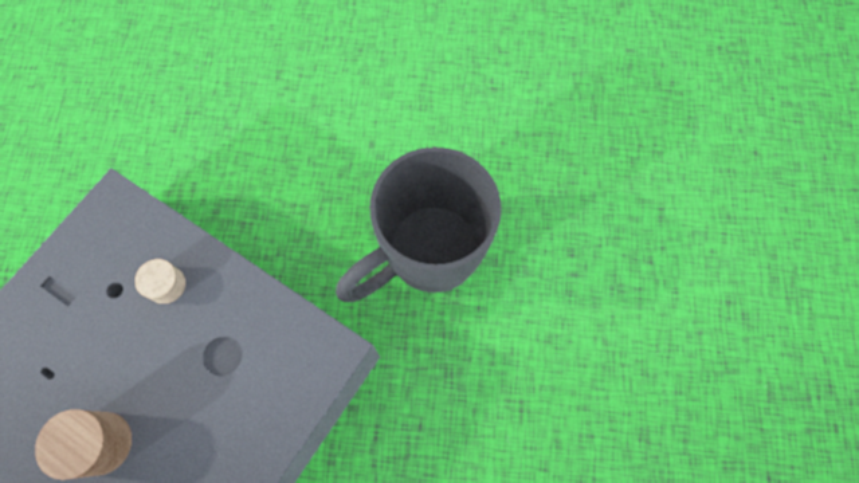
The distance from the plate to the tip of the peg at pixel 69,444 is 3 centimeters.
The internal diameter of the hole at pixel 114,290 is 1 centimeter.
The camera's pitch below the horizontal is 72°.
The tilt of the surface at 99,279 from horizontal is 0°.
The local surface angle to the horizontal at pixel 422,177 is 87°.
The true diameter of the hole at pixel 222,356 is 2 centimeters.
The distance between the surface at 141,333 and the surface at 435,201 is 21 centimeters.
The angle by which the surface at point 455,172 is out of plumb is 2°.
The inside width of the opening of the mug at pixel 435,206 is 7 centimeters.
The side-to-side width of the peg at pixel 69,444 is 3 centimeters.
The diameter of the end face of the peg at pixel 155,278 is 2 centimeters.
